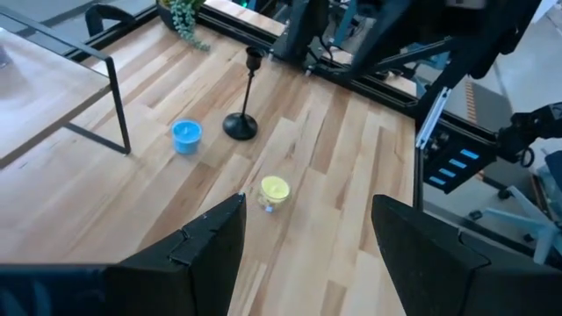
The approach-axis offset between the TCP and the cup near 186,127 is 38.7 centimeters.
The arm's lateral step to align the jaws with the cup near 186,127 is 17.8 centimeters left.
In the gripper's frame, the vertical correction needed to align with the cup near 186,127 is 5.9 centimeters down.
